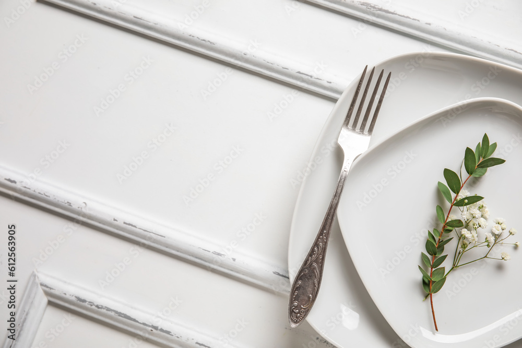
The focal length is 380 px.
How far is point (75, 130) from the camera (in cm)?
34.4
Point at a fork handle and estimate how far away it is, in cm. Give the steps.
Location: (315, 261)
Edges: (293, 327), (347, 158)
Size in pixels = sqrt((347 - 293)**2 + (327 - 158)**2) = 177 px
True size ~ 13.0 cm
Depth = focal length * true size / size in pixels = 380 * 13.0 / 177 = 27.9 cm
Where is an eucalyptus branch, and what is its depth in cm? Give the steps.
Location: (465, 223)
Edges: (436, 330), (486, 134)
Size in pixels = sqrt((486 - 436)**2 + (330 - 134)**2) = 202 px
True size ~ 15.3 cm
Depth = focal length * true size / size in pixels = 380 * 15.3 / 202 = 28.8 cm
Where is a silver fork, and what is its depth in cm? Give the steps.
Location: (351, 151)
Edges: (292, 326), (374, 68)
Size in pixels = sqrt((374 - 292)**2 + (326 - 68)**2) = 271 px
True size ~ 19.8 cm
Depth = focal length * true size / size in pixels = 380 * 19.8 / 271 = 27.8 cm
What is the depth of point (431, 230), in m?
0.300
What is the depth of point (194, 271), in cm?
33.3
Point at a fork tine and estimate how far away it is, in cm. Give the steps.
Location: (371, 102)
Edges: (360, 131), (383, 69)
Size in pixels = sqrt((383 - 360)**2 + (131 - 69)**2) = 66 px
True size ~ 4.9 cm
Depth = focal length * true size / size in pixels = 380 * 4.9 / 66 = 28.2 cm
